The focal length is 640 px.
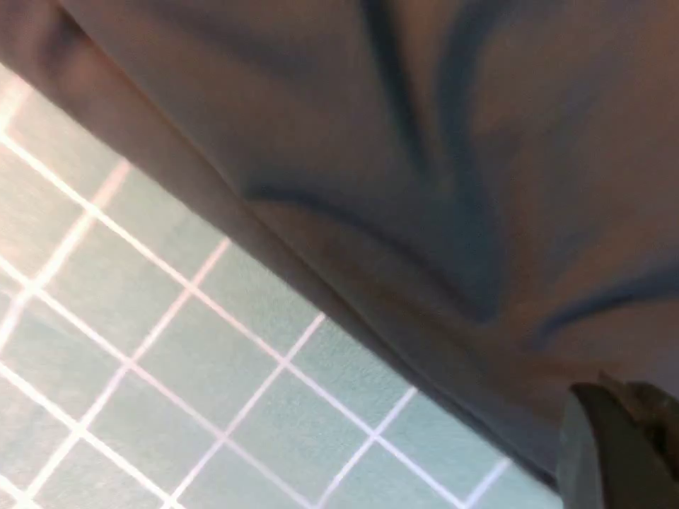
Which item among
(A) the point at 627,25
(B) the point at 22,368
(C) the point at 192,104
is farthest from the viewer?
(B) the point at 22,368

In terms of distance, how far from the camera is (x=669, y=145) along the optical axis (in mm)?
211

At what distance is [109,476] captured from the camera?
266 mm

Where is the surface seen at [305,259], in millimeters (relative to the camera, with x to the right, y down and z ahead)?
(-13, 2, 241)

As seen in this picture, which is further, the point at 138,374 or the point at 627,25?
the point at 138,374

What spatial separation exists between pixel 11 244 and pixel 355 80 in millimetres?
149

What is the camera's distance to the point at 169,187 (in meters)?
0.247

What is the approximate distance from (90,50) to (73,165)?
0.140ft

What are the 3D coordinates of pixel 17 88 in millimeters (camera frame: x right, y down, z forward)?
(-119, -62, 248)

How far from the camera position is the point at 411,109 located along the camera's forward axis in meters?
0.219

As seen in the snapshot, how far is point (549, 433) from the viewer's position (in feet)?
0.772

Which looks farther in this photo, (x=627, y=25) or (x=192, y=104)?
(x=192, y=104)

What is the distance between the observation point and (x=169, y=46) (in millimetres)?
230

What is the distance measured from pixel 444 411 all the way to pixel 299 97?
0.132 meters

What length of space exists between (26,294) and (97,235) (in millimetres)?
38

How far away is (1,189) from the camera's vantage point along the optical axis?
10.04 inches

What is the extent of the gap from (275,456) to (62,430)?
0.087m

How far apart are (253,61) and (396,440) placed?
15.3 cm

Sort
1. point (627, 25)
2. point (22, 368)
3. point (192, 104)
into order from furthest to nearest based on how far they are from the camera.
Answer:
1. point (22, 368)
2. point (192, 104)
3. point (627, 25)

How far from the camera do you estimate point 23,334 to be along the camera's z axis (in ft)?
0.861

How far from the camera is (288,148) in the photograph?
8.97 inches

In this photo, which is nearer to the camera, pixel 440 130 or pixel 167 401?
pixel 440 130

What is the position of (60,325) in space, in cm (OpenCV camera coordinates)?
(-11.0, 2.8, 26.1)
